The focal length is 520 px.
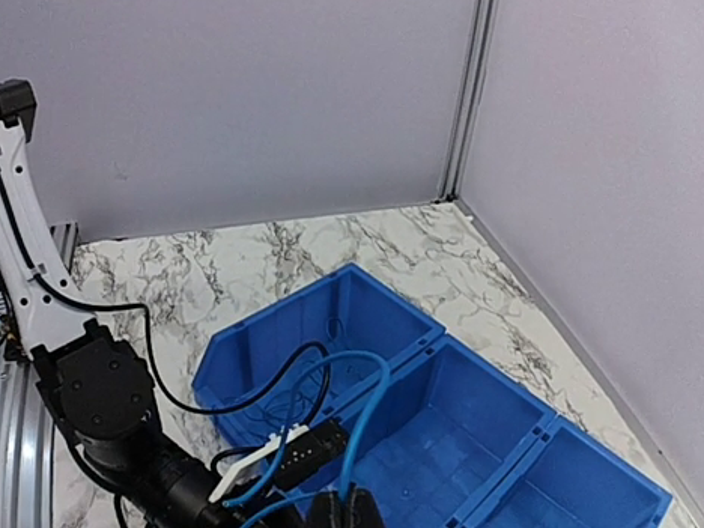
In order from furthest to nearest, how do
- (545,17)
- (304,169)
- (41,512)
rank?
(304,169), (545,17), (41,512)

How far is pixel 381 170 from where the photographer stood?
3.238ft

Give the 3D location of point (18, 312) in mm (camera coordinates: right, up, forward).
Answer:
(-242, -37, 323)

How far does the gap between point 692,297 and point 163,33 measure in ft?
2.657

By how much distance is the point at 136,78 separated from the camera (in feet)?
2.374

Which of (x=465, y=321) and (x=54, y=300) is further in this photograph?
(x=465, y=321)

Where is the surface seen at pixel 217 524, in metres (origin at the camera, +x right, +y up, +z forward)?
(-0.079, -0.155, 0.275)

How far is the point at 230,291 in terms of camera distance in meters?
0.747

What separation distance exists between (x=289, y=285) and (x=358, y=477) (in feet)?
1.077

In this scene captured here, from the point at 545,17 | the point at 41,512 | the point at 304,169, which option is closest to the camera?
the point at 41,512

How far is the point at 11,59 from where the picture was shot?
62.5cm

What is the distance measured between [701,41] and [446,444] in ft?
1.802

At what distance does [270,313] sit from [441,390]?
0.708ft

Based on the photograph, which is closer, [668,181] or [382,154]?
[668,181]

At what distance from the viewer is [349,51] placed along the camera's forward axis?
2.680 feet

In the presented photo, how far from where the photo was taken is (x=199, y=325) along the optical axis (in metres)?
0.685

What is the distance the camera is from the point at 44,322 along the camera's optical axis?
0.332 meters

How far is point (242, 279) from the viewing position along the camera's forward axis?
769 millimetres

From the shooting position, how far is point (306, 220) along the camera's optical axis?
90.6cm

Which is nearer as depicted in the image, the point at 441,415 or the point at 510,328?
the point at 441,415

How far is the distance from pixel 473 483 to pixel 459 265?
15.56 inches

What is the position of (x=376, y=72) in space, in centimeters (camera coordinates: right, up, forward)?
(4.4, 33.0, 85.8)
